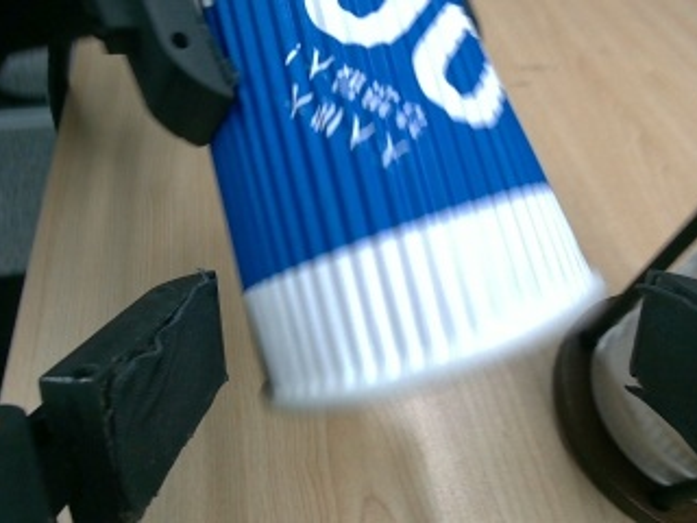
1. Verify: the spot at pixel column 454, row 502 has smaller depth from the camera than the spot at pixel column 441, row 190.
Options: Yes | No
No
2. Between the spot at pixel column 441, row 190 and the spot at pixel column 674, row 59, what's the distance?
Options: 162.4 cm | 81.9 cm | 41.3 cm
41.3 cm
3. What depth does the camera see the spot at pixel column 417, row 312 at?
Options: 4.6 cm | 11.9 cm | 7.4 cm | 19.1 cm
7.4 cm
4. Depth of the spot at pixel column 175, row 345 from the viewer?
Options: 7.1 cm | 3.9 cm
7.1 cm
5. What's the as-the-crow-flies distance from the spot at pixel column 417, row 312 to the spot at pixel column 647, row 319?
Options: 7.0 cm | 3.7 cm
3.7 cm
6. From where the camera stands, is the spot at pixel column 608, row 208 or the spot at pixel column 674, row 59 closer?
Options: the spot at pixel column 608, row 208 | the spot at pixel column 674, row 59
the spot at pixel column 608, row 208
7. Is the spot at pixel column 647, row 319 more than 10 cm from where the picture was taken?
Options: Yes | No
No
